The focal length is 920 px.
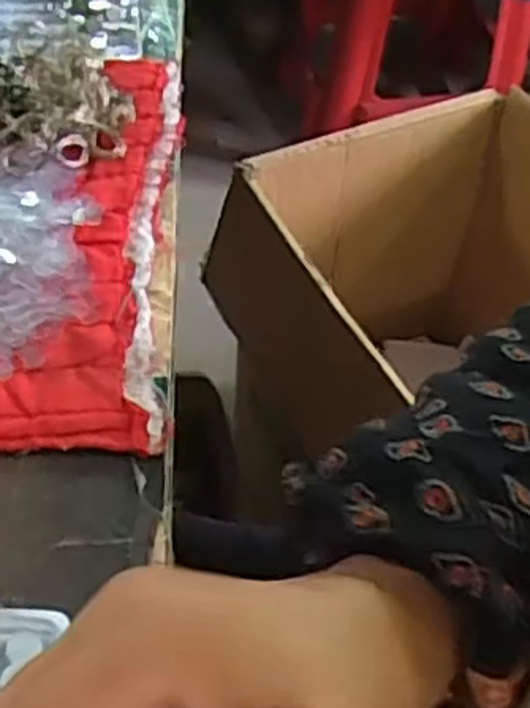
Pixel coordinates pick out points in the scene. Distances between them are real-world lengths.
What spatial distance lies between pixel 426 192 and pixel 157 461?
0.70 metres

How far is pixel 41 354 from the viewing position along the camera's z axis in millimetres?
432

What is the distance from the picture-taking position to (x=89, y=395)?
1.363ft

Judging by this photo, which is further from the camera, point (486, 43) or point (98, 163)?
point (486, 43)

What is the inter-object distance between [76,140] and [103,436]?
0.655ft

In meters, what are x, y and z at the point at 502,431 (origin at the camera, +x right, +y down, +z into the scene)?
(0.071, 0.023, 0.286)

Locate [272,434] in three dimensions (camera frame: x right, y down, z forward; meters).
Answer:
(0.007, 0.087, 0.998)

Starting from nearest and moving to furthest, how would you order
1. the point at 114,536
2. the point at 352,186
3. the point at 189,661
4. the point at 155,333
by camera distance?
the point at 189,661
the point at 114,536
the point at 155,333
the point at 352,186

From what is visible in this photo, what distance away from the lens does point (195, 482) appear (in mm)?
1018

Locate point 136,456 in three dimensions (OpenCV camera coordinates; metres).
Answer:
(-0.057, 0.045, 0.401)

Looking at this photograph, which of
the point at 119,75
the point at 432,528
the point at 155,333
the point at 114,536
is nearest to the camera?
the point at 432,528

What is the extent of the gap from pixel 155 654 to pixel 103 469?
0.20 metres

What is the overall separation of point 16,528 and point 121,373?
89 millimetres

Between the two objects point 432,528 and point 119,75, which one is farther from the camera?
point 119,75

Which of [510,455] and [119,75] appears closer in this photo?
[510,455]

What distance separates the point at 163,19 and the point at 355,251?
17.59 inches

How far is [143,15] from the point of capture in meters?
0.64

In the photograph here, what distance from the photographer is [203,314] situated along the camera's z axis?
4.441 ft

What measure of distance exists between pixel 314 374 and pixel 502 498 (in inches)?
27.34

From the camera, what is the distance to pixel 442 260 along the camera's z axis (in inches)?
43.99

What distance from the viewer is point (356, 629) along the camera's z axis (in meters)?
0.23

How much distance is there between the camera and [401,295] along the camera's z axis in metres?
1.13

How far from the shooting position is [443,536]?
0.25 m
